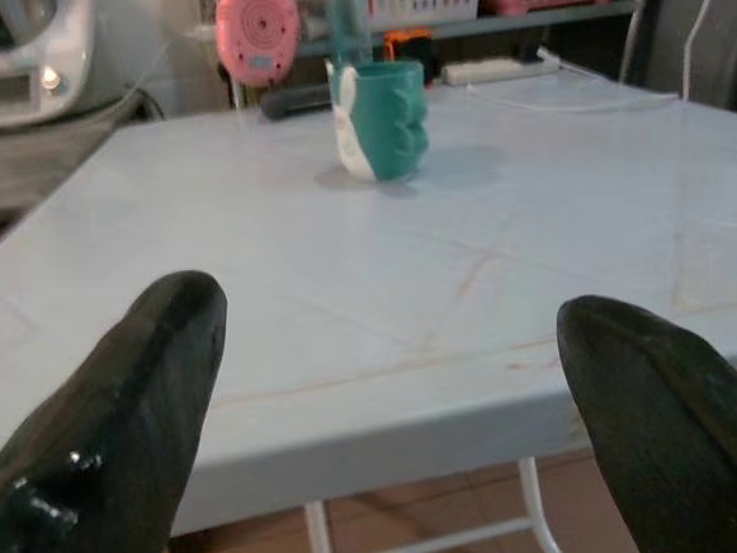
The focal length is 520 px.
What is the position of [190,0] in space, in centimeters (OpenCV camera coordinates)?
(-37.5, -58.3, 106.7)

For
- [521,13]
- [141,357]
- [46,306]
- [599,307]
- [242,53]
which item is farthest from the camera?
[521,13]

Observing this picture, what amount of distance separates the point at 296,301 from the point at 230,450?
11.1 cm

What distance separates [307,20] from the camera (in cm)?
82.2

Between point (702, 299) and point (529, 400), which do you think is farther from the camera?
point (702, 299)

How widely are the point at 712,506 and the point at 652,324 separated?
0.03 metres

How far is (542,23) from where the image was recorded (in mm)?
880

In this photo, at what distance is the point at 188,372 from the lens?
8.1 cm

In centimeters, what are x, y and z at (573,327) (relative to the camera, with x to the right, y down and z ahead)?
(3.9, 1.0, 9.8)

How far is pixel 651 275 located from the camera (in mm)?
294

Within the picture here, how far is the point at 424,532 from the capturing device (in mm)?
924

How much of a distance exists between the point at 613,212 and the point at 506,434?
21.5 cm

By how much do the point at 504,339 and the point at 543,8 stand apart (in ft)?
2.72

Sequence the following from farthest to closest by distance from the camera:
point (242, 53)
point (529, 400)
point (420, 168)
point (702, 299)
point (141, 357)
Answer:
point (242, 53)
point (420, 168)
point (702, 299)
point (529, 400)
point (141, 357)

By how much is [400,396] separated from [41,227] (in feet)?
1.30

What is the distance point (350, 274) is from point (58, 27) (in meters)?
0.85

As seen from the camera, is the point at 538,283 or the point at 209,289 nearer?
the point at 209,289

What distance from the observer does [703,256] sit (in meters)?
0.31

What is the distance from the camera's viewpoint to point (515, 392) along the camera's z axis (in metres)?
0.22

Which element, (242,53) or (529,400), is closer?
(529,400)

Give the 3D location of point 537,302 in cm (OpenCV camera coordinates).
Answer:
(9.1, 1.4, 28.0)

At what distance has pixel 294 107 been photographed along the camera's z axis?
2.367 ft

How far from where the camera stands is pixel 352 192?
45.1cm
